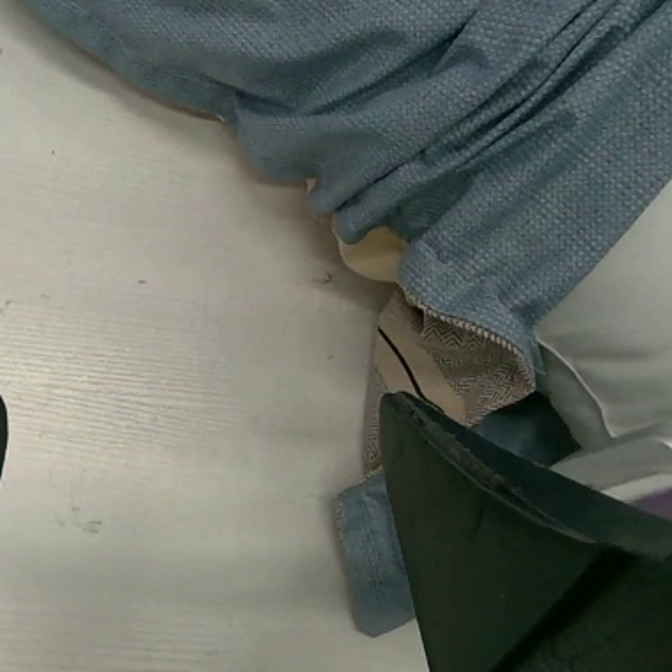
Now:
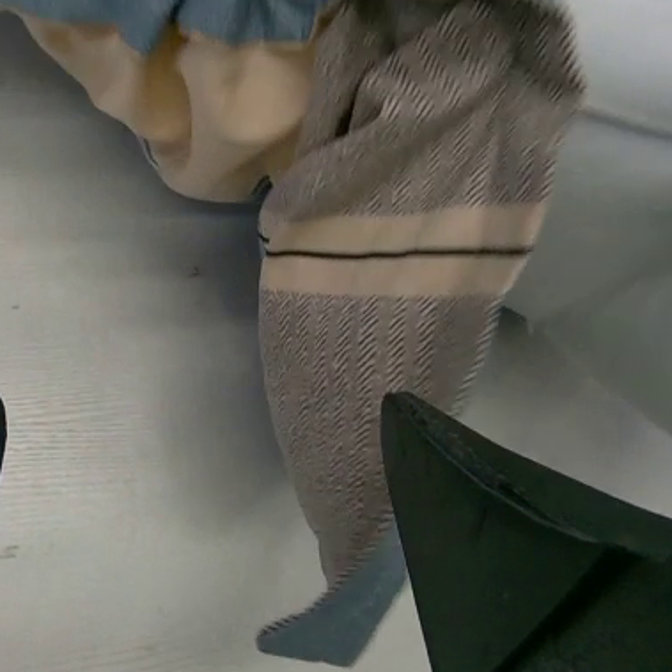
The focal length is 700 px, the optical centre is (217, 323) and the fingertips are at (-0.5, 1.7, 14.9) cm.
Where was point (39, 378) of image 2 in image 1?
[151, 358]
